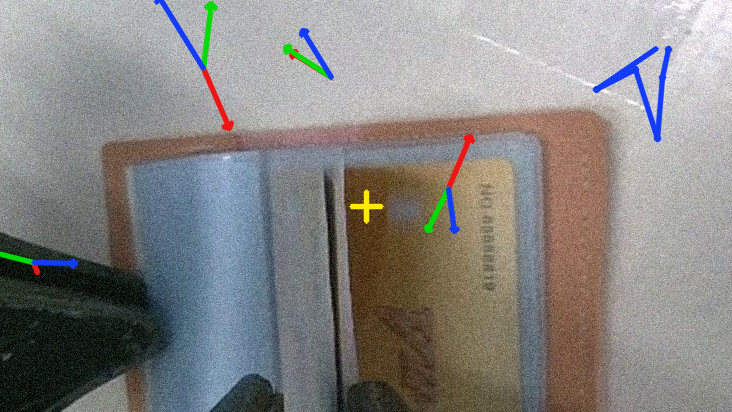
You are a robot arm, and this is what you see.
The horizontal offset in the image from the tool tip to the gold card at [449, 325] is 3.3 centimetres to the right.
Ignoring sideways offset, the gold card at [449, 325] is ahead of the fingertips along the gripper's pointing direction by 2.7 centimetres.
